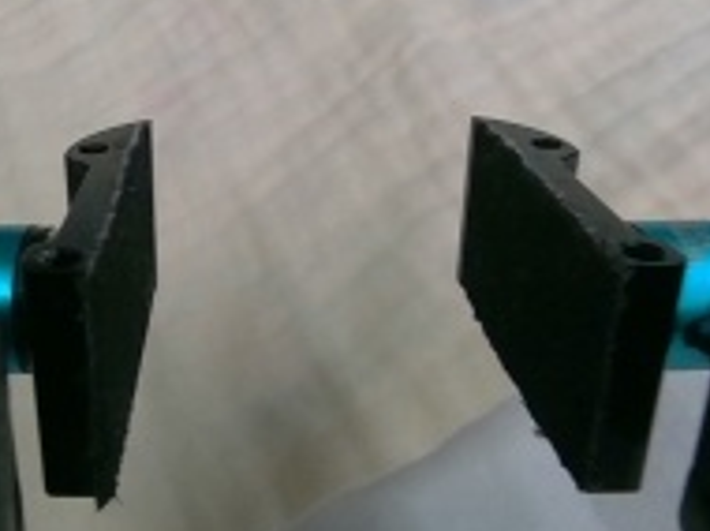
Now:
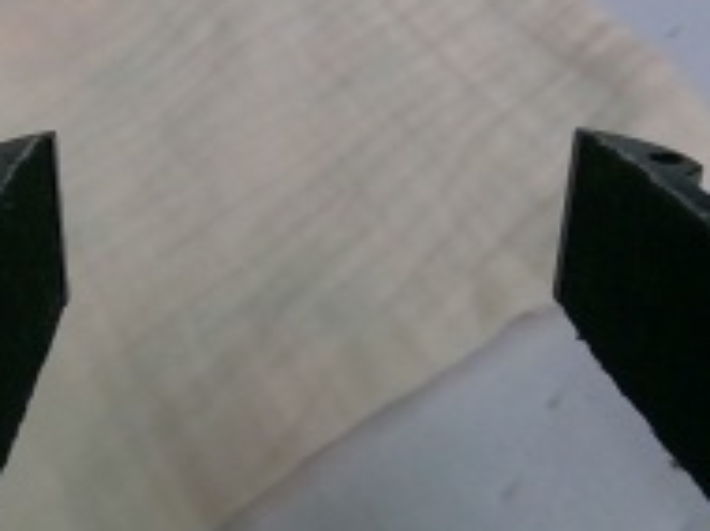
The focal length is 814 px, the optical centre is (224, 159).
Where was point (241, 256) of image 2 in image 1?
out of view
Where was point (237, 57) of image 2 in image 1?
out of view
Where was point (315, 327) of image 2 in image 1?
out of view
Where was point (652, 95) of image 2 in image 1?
out of view
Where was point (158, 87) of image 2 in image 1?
out of view
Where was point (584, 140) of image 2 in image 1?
on the gripper
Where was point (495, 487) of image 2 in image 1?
out of view
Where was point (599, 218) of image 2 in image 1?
on the gripper
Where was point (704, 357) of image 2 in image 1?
on the gripper
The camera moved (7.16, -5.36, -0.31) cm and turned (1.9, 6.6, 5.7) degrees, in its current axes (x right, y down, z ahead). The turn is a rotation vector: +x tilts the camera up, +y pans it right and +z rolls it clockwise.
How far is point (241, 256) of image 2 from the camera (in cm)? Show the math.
Match in image 1: out of view, so can't triangulate
Depth ≈ 17.5 cm
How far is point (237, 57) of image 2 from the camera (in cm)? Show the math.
Match in image 1: out of view, so can't triangulate
Depth ≈ 20.5 cm
